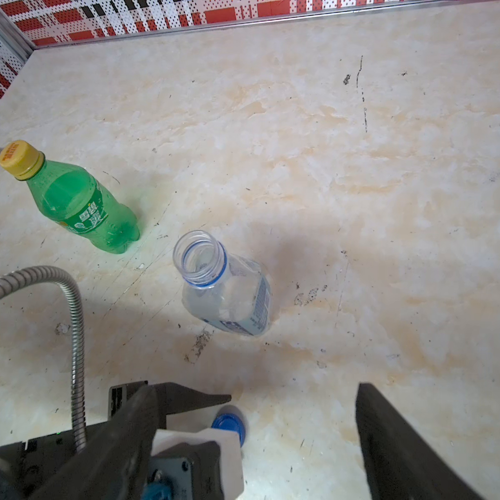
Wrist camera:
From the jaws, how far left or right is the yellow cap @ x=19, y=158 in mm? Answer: 215 mm left.
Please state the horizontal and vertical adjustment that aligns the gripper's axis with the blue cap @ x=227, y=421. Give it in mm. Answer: 30 mm left and 173 mm down.
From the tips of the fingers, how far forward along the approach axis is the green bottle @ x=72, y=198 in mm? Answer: 217 mm.
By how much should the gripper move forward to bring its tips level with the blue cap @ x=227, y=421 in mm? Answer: 108 mm.
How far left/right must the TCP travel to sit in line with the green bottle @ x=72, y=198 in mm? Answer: 195 mm left.
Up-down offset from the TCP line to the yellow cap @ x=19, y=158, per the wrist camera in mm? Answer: 41 mm up.
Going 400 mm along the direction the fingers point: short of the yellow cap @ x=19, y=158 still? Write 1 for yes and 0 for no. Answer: 0
